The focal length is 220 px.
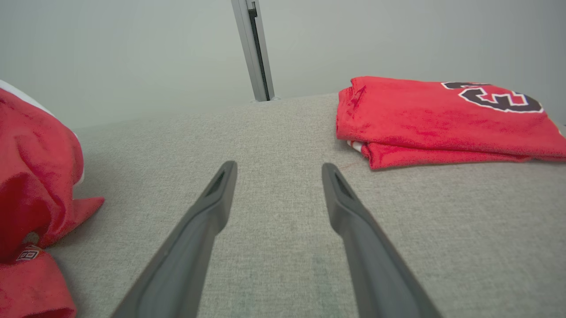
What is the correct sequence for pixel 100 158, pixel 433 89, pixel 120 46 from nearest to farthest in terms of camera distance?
pixel 433 89, pixel 100 158, pixel 120 46

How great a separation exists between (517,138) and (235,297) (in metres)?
0.28

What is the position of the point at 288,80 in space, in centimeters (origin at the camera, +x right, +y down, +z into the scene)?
(2.1, -22.8, 64.1)

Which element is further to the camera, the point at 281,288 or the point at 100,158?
the point at 100,158

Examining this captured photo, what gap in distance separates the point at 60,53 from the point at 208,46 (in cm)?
47.6

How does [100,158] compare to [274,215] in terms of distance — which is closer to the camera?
[274,215]

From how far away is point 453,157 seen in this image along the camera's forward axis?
196 mm

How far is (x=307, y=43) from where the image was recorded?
1.881 feet

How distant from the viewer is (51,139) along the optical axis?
18.0 centimetres

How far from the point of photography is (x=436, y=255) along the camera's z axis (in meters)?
0.14

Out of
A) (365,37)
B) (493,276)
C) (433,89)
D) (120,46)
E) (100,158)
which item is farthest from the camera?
(120,46)

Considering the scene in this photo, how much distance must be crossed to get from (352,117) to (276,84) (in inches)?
18.36

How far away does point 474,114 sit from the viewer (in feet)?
0.69

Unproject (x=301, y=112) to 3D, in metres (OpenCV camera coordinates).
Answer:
(0.031, -0.067, 0.322)

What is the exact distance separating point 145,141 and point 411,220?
0.35 m

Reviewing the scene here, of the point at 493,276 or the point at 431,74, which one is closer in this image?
the point at 493,276

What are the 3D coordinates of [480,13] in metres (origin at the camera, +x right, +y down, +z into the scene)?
(0.487, -0.352, 0.493)

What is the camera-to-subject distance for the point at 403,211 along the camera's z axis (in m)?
0.17

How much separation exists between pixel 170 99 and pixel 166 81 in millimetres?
61

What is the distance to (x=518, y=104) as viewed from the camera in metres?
0.22

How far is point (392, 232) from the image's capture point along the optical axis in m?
0.16

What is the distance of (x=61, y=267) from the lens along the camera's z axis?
17.1 centimetres

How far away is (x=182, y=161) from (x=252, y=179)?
3.97 inches
